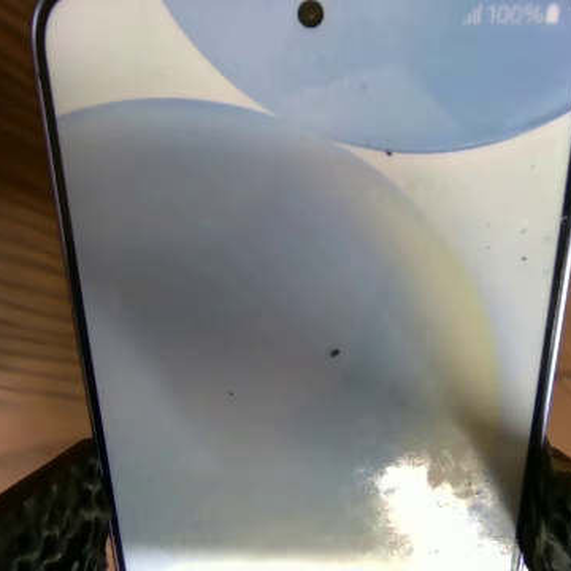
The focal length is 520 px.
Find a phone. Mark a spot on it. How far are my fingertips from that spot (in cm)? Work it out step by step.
Where the fingertips would meet: pixel (321, 468), depth ~ 9.5 cm
Phone: pixel (319, 151), depth ~ 7.0 cm
Forward = object depth - fingertip depth = 7.0 - 9.5 = -2.5 cm
Right of the fingertips ~ 0.0 cm
Down from the fingertips ~ -5.2 cm
Total distance = sqrt(forward**2 + right**2 + down**2) = sqrt((-2.5)**2 + 0.0**2 + (-5.2)**2) = 5.8 cm
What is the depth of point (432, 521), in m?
0.09
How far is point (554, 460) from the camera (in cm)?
8.3
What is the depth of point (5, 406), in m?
0.13
